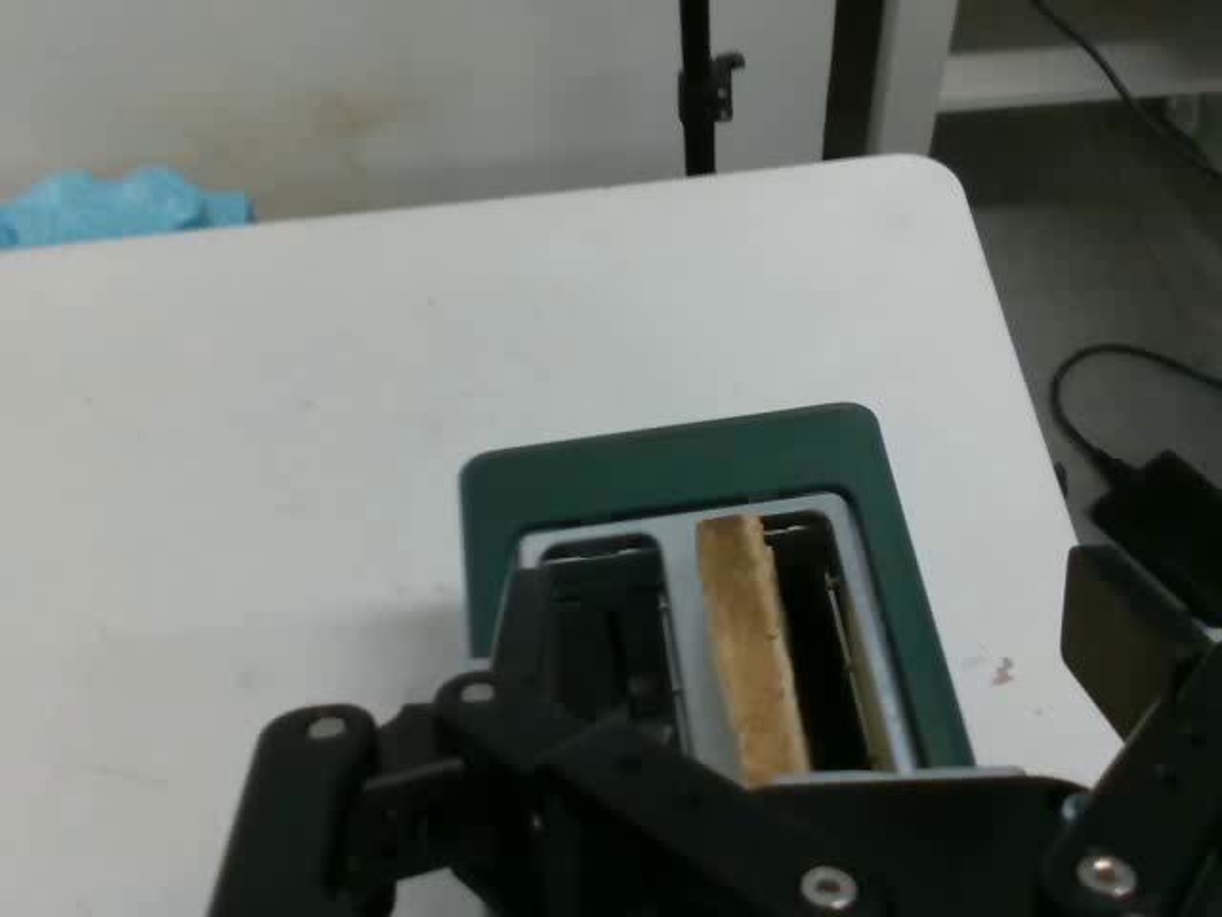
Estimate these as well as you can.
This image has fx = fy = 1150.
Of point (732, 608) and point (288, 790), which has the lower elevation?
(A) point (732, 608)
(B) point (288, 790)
A
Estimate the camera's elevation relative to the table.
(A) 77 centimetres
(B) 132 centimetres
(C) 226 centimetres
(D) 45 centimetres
D
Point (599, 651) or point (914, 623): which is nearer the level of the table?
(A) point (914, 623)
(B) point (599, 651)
B
